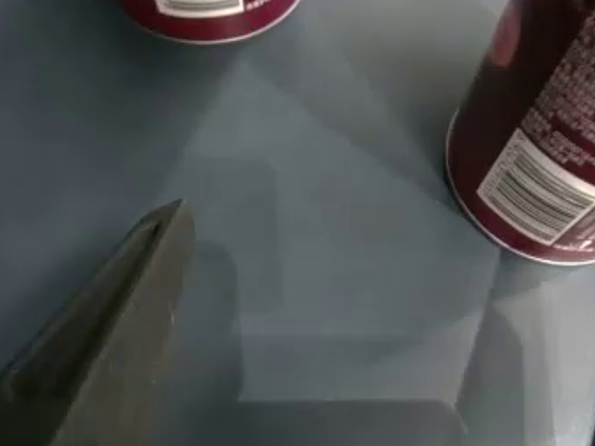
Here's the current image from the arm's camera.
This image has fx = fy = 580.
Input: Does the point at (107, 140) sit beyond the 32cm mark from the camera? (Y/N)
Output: N
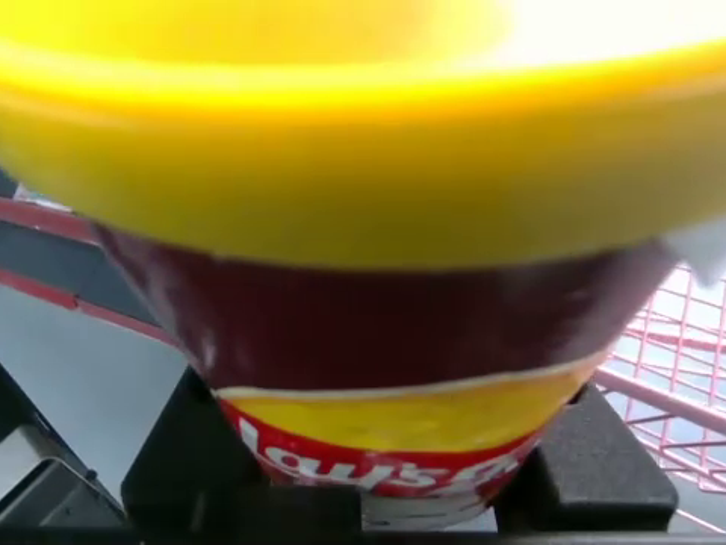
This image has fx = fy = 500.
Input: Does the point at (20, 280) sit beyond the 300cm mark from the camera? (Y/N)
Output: N
